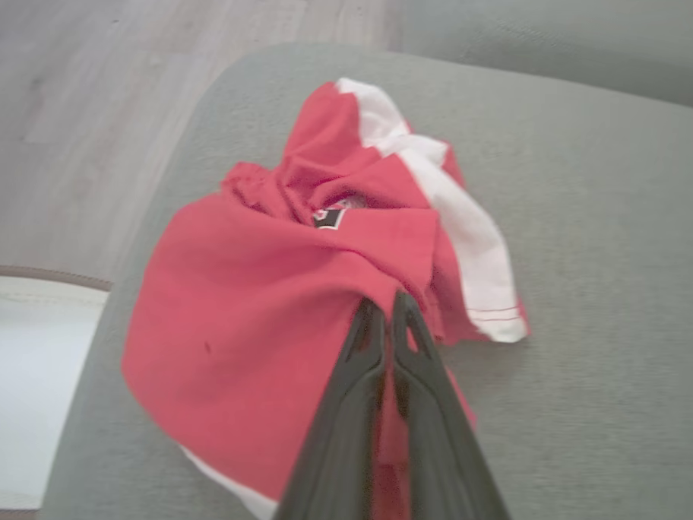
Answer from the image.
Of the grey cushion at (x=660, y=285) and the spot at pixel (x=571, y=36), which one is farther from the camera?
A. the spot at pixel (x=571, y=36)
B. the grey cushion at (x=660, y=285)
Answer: A
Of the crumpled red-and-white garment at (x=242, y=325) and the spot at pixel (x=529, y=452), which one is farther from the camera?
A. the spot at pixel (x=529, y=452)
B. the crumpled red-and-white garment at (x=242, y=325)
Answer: A
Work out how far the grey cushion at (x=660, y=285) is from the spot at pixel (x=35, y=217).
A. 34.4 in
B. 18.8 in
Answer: A
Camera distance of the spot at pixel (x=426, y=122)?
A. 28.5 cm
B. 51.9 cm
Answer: A
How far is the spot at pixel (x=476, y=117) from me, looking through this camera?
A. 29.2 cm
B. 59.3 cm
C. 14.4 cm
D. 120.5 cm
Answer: A
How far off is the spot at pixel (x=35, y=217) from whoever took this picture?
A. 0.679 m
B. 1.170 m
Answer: A
